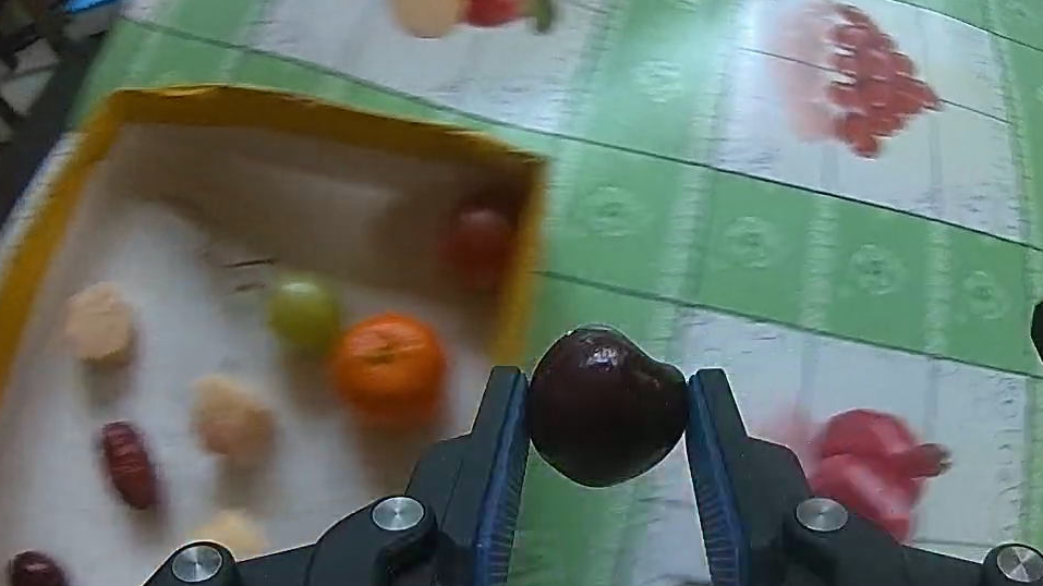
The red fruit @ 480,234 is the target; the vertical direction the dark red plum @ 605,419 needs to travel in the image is up.
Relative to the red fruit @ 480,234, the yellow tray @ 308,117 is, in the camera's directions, 0.060m left, 0.039m up and 0.000m back.
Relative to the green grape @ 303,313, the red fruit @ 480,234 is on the right in the image.
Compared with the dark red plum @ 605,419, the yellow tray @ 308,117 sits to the left in the photo.
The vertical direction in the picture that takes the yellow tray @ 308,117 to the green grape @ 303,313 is down.
